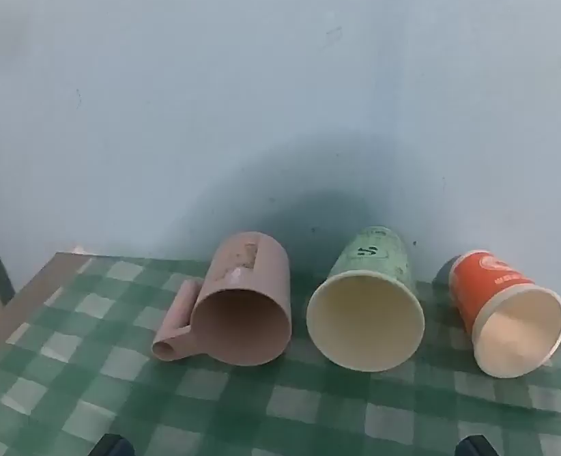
Can you tell if the surface at x=271, y=318 is closer to the camera than the surface at x=289, y=196? Write 1 for yes and 0 for no.
1
Can you tell if the surface at x=116, y=67 is closer to the camera than the surface at x=86, y=243? Write 1 for yes and 0 for no.
1
Estimate the distance from the camera to the surface at x=13, y=14.
349mm
From the camera's point of view, is the surface at x=557, y=236 more than 100mm away? Write 1 for yes and 0 for no.
1
Let me know the depth of the surface at x=494, y=239.
385mm
What's the spatial distance between the surface at x=13, y=14 and the surface at x=116, y=67?
157mm
